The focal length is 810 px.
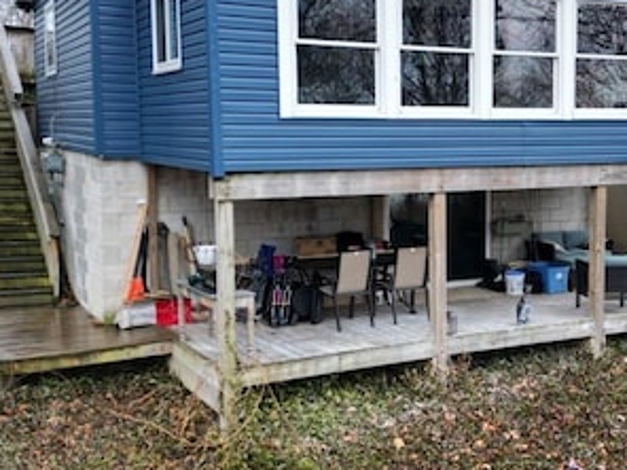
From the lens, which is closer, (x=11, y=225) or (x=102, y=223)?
(x=102, y=223)

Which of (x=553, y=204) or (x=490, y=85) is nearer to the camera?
(x=490, y=85)

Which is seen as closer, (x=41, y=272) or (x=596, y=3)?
(x=596, y=3)

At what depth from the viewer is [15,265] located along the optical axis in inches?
446

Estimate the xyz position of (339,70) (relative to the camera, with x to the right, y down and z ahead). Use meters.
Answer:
(0.27, -1.59, 7.86)

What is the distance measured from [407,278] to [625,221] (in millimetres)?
4282

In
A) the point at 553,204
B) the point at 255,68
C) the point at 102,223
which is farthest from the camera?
the point at 553,204

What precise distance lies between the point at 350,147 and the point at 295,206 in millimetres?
2799

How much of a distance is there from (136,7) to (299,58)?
2.63 meters

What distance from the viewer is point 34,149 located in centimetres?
1311

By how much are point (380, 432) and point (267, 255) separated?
3218 millimetres

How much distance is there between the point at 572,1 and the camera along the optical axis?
8.55m

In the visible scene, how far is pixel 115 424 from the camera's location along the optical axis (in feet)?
26.2

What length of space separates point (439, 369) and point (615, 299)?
3.29 metres

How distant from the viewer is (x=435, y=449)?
7.13 metres

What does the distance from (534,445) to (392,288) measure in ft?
8.41

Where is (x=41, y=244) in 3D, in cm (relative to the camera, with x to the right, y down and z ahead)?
(-356, 12, 1166)

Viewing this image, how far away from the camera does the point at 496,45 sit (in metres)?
8.53

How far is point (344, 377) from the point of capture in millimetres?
8586

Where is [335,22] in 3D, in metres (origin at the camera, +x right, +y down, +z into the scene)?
(0.23, -2.05, 7.83)

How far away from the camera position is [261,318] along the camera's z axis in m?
9.32

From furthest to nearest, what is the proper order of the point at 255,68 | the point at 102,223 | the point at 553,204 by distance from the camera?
the point at 553,204 → the point at 102,223 → the point at 255,68

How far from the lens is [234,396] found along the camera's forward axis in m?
7.40
